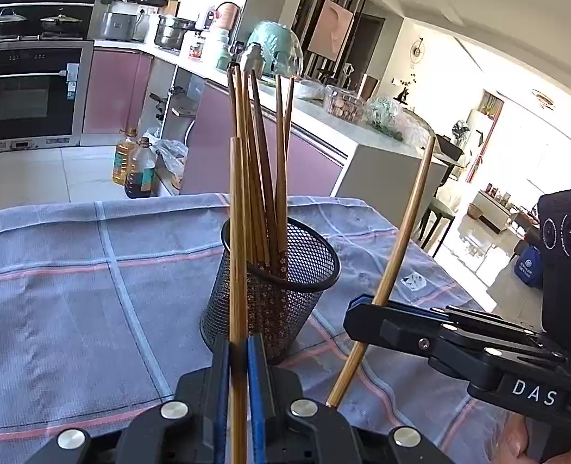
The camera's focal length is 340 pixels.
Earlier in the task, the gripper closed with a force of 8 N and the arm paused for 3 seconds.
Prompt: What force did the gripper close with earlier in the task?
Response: 8 N

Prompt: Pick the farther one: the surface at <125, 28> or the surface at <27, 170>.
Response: surface at <125, 28>

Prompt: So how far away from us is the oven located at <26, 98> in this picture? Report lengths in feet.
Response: 5.2

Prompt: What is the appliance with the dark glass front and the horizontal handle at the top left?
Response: It is an oven.

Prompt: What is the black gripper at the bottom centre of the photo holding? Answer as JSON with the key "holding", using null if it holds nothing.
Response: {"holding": "wooden stick"}

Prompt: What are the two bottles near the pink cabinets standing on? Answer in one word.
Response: Floor

